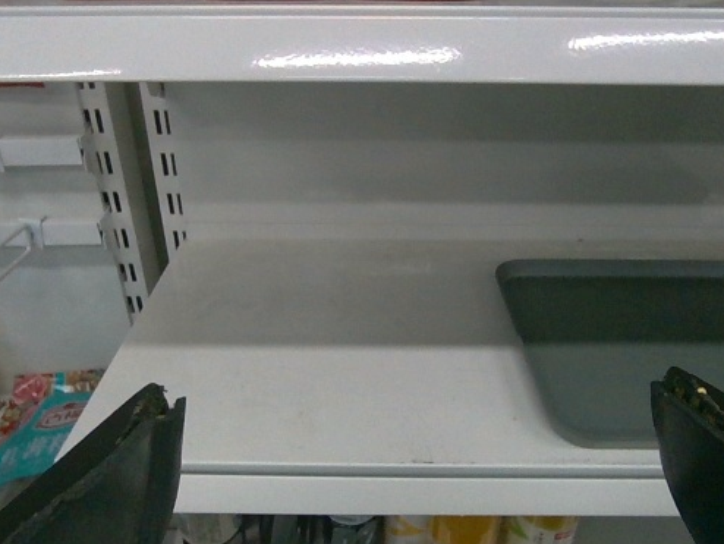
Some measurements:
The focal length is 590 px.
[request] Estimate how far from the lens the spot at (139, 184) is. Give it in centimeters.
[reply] 68.4 centimeters
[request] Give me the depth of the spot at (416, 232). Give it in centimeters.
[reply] 70.2 centimeters
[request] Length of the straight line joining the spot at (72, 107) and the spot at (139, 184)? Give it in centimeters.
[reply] 10.7 centimeters
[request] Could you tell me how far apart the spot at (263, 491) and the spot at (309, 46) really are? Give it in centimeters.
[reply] 29.7 centimeters
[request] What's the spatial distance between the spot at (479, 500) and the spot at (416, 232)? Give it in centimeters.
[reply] 35.4 centimeters
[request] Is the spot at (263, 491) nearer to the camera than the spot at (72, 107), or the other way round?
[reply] the spot at (263, 491)
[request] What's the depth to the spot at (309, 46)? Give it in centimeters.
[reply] 26.5 centimeters
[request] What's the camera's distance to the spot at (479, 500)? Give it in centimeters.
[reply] 41.4 centimeters
